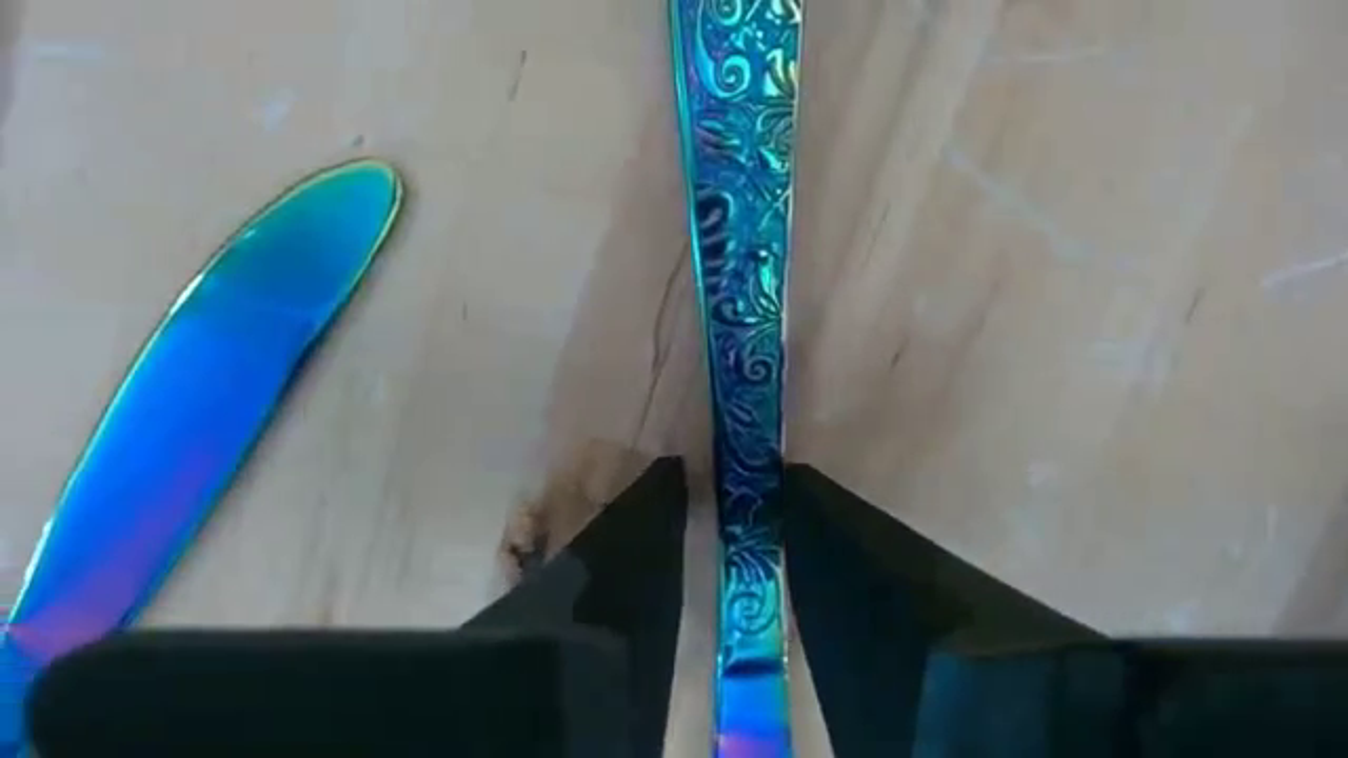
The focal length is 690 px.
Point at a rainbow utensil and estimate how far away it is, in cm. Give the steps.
Pixel: (245, 323)
Opposite edges: (110, 406), (228, 483)
Apparent size = √((228 − 110)² + (483 − 406)²) = 141 px
Actual size ≈ 1.9 cm
Depth = focal length × actual size / apparent size = 690 × 1.9 / 141 = 9.3 cm
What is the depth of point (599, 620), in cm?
6.0
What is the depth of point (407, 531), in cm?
10.5
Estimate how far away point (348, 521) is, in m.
0.104
